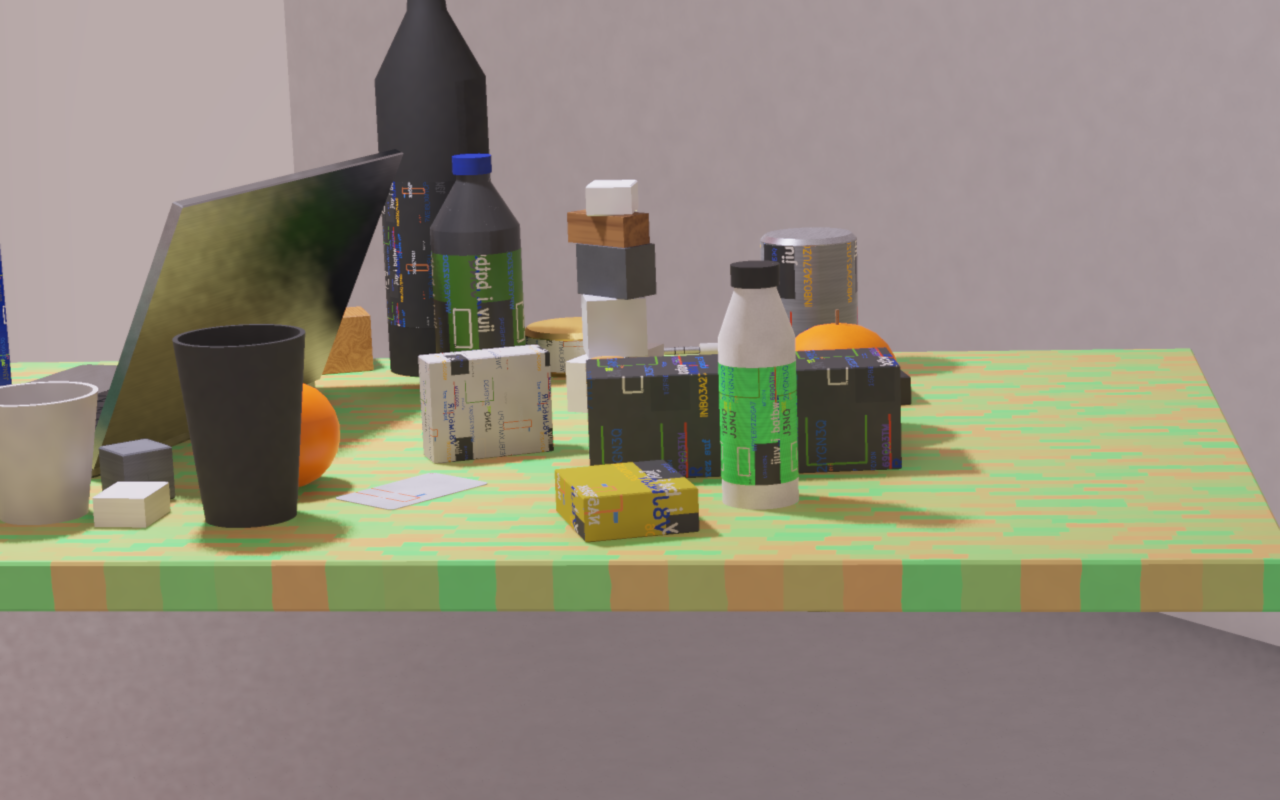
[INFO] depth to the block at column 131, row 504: 1.56 m.
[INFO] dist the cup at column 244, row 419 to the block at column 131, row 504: 0.10 m.
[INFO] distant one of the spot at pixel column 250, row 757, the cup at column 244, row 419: The spot at pixel column 250, row 757.
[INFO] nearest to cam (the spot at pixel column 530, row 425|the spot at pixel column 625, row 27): The spot at pixel column 530, row 425.
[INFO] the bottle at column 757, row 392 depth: 1.54 m.
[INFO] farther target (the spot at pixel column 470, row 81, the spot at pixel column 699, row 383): The spot at pixel column 470, row 81.
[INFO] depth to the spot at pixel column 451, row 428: 1.71 m.
